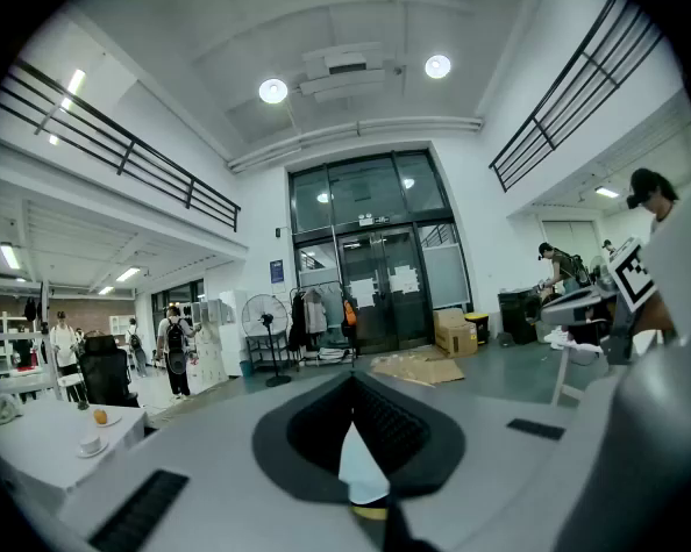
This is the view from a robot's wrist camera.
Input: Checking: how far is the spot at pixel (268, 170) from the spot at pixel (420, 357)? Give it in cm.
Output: 517 cm
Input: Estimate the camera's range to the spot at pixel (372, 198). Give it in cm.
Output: 371 cm
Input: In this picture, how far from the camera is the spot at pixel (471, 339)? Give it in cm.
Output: 221 cm
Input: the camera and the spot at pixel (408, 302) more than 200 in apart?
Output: no
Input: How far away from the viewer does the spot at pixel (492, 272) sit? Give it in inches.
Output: 109 in
